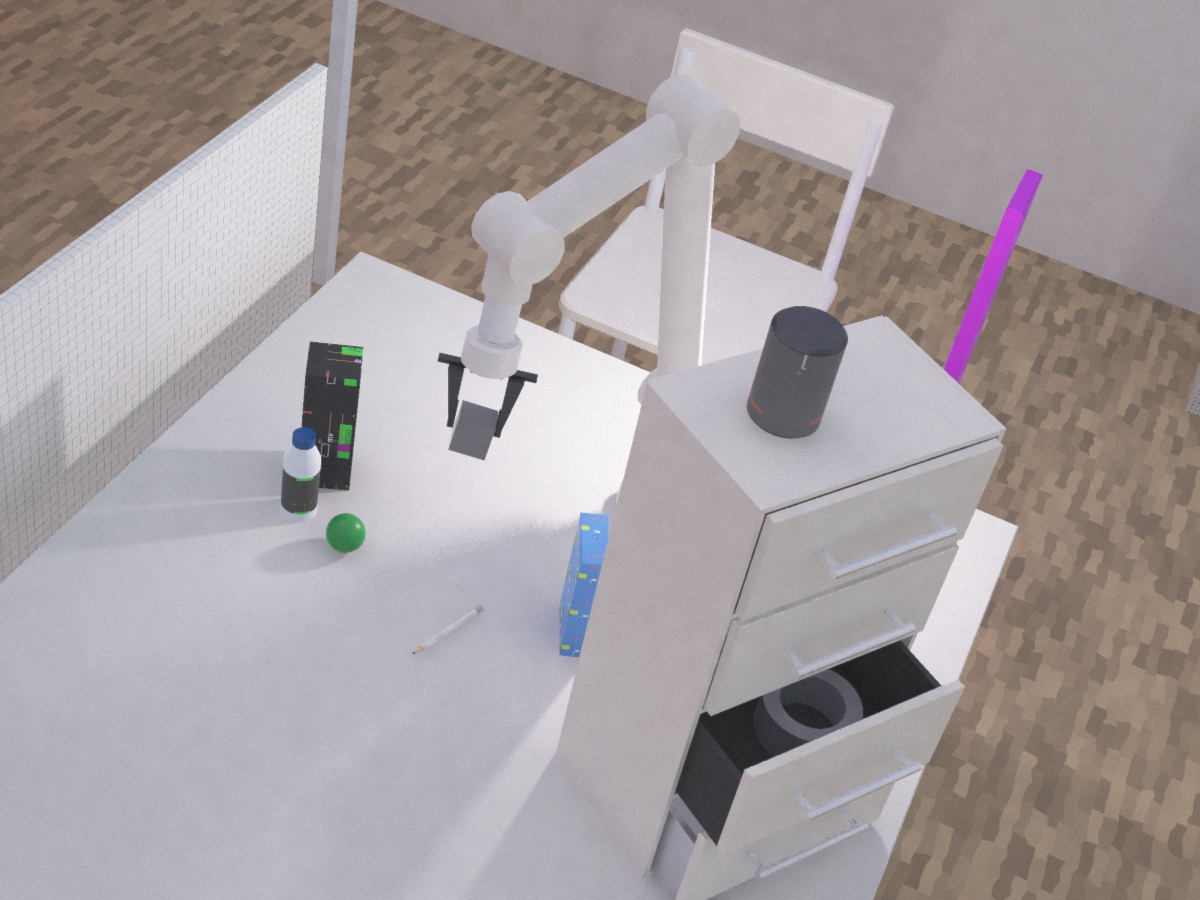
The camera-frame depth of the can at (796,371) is 1.60 metres.
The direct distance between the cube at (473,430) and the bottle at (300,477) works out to 0.31 metres.
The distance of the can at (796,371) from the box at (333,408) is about 0.83 metres.
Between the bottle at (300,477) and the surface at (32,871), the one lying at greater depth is the bottle at (300,477).
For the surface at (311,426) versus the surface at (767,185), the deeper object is the surface at (767,185).
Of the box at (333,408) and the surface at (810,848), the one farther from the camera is the box at (333,408).
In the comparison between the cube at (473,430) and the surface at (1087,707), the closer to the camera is the cube at (473,430).
